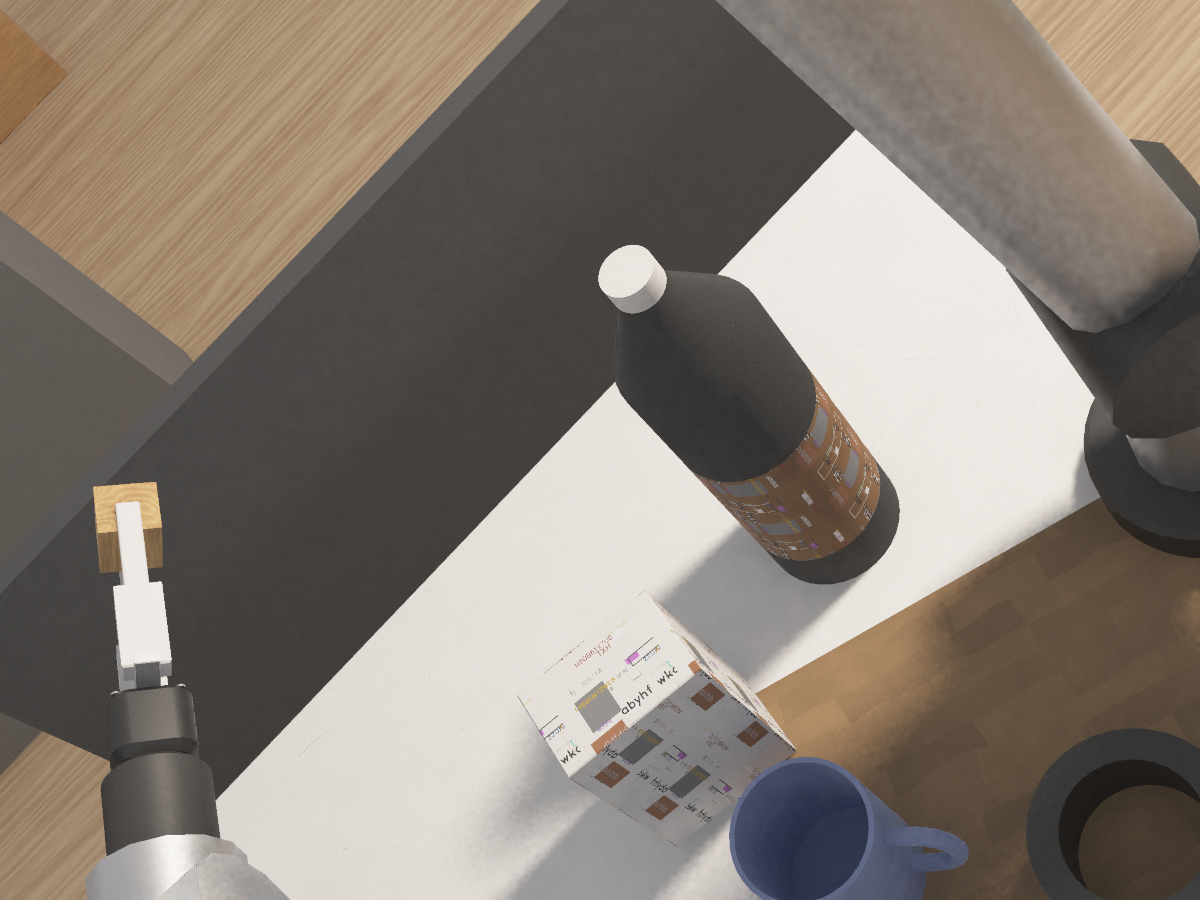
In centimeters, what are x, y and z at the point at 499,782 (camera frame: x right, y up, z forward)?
(-6.5, -21.4, 116.7)

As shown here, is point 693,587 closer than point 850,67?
No

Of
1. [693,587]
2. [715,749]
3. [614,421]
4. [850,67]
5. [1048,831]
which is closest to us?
[850,67]

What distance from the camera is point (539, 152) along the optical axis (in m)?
1.27

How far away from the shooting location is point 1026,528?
1.08 m

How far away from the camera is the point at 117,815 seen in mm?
859

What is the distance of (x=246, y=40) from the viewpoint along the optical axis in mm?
2742

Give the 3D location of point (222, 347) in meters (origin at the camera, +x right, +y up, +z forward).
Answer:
(-0.252, 0.068, 1.210)

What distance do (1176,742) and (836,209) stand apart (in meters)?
0.46

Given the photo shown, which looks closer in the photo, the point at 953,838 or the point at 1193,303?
the point at 1193,303

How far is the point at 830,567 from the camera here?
43.41 inches

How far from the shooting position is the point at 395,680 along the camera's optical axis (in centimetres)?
123.8

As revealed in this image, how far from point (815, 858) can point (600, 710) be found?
0.555 ft

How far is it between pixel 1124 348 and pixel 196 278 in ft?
6.26

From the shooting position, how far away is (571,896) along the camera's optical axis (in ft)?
3.64

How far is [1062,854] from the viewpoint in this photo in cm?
94.5

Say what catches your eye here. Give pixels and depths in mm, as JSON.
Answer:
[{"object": "box", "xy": [654, 721], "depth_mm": 980}, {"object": "block", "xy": [110, 523], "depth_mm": 970}]

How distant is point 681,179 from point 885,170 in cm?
18.8
